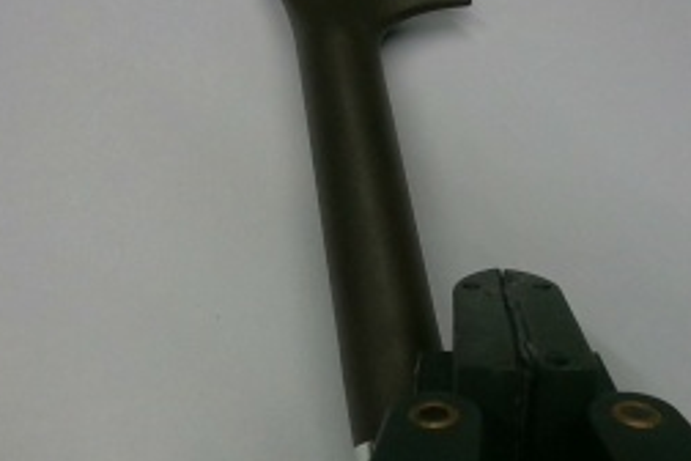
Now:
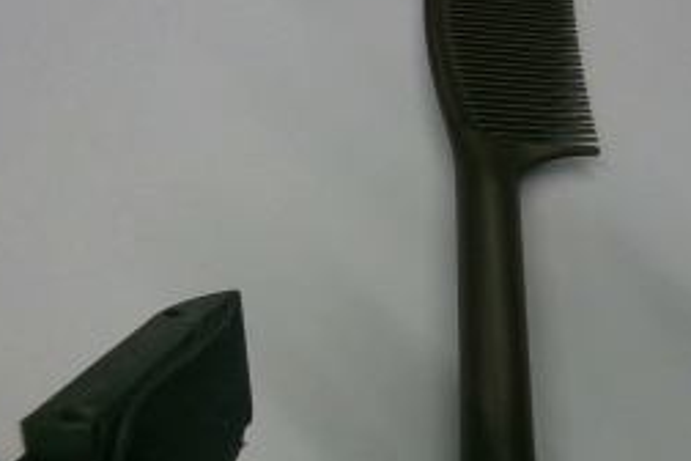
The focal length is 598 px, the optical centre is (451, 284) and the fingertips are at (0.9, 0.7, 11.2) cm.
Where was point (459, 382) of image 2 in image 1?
[329, 282]
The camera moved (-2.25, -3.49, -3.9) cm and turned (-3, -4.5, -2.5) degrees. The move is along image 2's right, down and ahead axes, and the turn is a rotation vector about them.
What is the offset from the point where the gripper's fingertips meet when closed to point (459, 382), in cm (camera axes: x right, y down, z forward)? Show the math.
Match in image 1: (329, 282)
Lens distortion: small
With the camera's turn undone = (329, 282) rotated by (3, 4.5, 2.5) degrees = (378, 247)
Parallax in y = 247 - 382 = -135 px
Pixels from centre = 247 - 284 = -37 px
Depth = (focal length × move down - pixels from centre × move ahead) / parallax = (598 × (-3.49) - (-37) × (-3.9)) / (-135) = (-2087.02 - 144.3) / (-135) = -2231.32 / (-135) = 16.5 cm
Right of the camera = (x - centre x) × depth / focal length = (459 - 451) × 16.5 / 598 = 0.2 cm
Down from the camera = (y - centre y) × depth / focal length = (382 - 284) × 16.5 / 598 = 2.7 cm
From the fingertips = (right, down, depth) - fingertips = (0.2, 2.7, 16.5) - (0.9, 0.7, 11.2) = (-0.7, 2.0, 5.3) cm
Would the fingertips close on that exact spot? no
